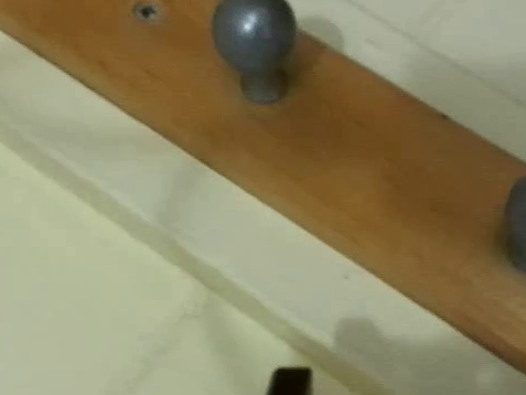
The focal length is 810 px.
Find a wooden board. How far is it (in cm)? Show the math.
Pixel: (383, 178)
Endpoints: (285, 216), (374, 75)
Span in pixels = √((374 - 285)² + (216 - 75)²) = 167 px
Physical span ≈ 4.4 cm
Distance = focal length × physical span / span in pixels = 810 × 4.4 / 167 = 21.3 cm
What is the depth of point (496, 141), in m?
0.22
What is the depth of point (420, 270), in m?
0.20
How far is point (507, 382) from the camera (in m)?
0.20
